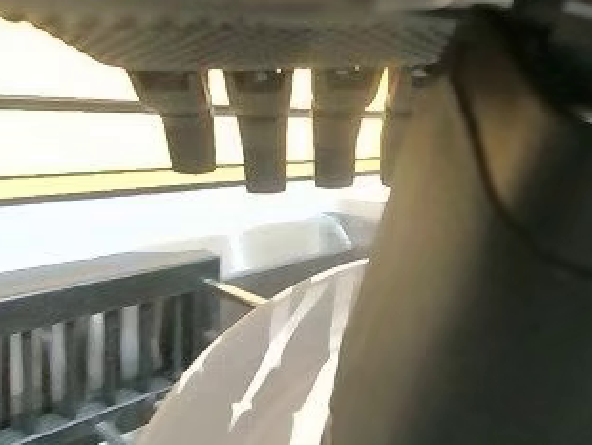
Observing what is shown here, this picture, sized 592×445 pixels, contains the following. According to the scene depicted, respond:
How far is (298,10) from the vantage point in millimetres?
62

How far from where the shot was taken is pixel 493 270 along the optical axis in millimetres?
53

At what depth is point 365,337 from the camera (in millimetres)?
70

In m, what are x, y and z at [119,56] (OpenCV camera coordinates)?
(-0.024, -0.022, 0.081)

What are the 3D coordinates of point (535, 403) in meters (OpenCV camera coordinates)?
(0.024, 0.018, 0.057)

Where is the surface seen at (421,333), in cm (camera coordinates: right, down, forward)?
(1.3, 1.2, 6.1)

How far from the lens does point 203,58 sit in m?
0.082

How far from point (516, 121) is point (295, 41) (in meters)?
0.035

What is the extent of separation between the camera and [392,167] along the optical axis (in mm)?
109

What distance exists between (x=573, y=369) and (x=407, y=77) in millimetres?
56

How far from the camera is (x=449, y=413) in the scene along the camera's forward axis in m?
0.061

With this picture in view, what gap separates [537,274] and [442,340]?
0.013m

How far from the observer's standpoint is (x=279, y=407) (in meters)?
0.197

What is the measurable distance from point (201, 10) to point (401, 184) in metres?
0.029

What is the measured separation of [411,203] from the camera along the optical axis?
0.061 metres

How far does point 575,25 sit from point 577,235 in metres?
0.018

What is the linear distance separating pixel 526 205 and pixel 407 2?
0.97 inches

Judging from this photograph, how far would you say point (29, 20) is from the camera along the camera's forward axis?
71 mm
